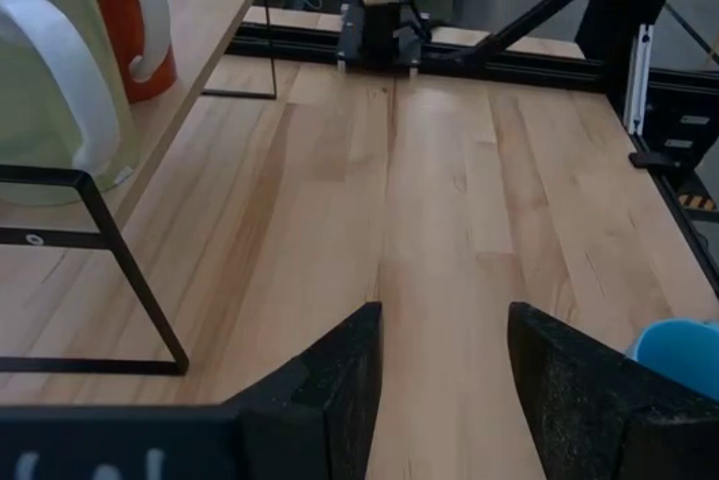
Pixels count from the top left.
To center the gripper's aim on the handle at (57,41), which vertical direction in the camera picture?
Up

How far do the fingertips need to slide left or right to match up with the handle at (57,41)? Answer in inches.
Left: 5.3 in

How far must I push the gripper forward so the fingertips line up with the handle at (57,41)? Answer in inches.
Around 2.8 in

